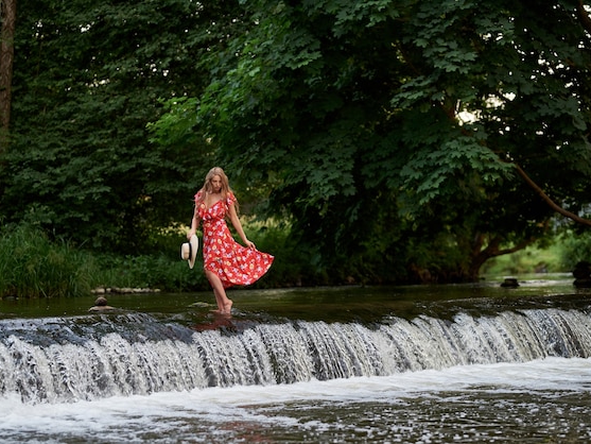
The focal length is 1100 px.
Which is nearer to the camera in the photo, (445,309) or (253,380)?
(253,380)

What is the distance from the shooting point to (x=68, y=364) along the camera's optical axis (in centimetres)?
1083

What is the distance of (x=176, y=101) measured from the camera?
68.0 feet

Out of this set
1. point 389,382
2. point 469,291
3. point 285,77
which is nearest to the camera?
point 389,382

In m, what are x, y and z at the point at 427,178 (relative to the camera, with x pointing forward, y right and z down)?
(16.61, 1.99, -0.65)

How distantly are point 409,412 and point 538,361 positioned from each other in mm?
5278

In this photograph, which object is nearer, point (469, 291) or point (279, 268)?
point (469, 291)

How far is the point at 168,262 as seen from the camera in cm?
2417

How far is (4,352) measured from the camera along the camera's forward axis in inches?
420

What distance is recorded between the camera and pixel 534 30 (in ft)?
57.4

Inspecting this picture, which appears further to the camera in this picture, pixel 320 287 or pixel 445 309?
pixel 320 287

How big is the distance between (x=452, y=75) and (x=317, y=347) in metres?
5.70

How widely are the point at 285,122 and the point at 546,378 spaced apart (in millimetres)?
7763

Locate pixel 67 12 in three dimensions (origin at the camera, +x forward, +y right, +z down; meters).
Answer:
(27.38, -5.70, -5.23)

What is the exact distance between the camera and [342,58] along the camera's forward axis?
58.2 feet

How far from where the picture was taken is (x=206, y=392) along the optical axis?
11165 mm

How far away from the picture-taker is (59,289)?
19388 mm

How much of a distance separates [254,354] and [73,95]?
54.5 ft

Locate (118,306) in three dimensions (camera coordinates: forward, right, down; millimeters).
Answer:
(15925, -2573, 1225)

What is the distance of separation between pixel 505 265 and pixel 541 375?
31.2 meters

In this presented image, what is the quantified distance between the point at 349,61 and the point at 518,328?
5895mm

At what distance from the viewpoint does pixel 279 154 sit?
58.9 ft

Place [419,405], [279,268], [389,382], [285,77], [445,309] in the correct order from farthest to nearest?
1. [279,268]
2. [285,77]
3. [445,309]
4. [389,382]
5. [419,405]
